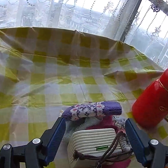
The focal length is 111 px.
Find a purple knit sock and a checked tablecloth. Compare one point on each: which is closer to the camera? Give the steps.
Purple knit sock: pixel (92, 109), depth ≈ 22.0 cm
Checked tablecloth: pixel (28, 80), depth ≈ 37.0 cm
Depths: 22.0 < 37.0
Answer: purple knit sock
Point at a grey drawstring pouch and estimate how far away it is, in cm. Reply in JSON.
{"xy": [79, 125], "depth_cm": 23.2}
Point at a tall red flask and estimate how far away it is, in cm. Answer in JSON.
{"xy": [156, 98], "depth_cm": 32.7}
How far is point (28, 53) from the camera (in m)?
0.41
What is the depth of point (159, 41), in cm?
71.4
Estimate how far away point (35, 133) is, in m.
0.25
